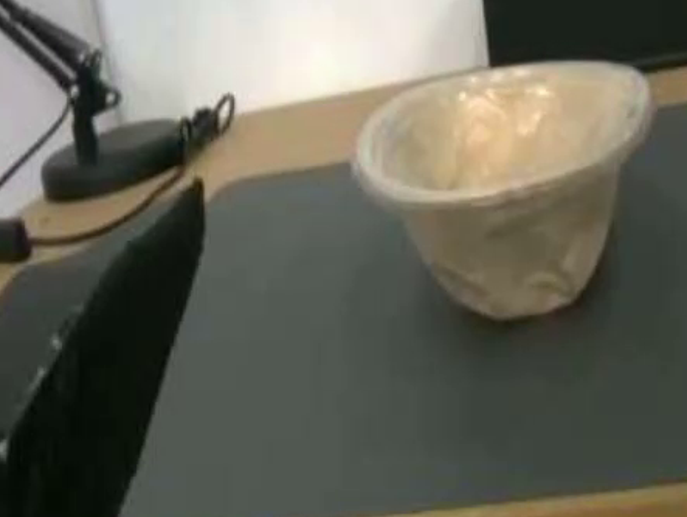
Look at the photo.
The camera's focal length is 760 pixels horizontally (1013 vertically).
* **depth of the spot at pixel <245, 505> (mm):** 322
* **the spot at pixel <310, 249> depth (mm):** 518
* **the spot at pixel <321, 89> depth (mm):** 922
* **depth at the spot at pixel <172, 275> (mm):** 117
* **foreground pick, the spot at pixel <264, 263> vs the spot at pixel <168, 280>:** spot at pixel <168, 280>
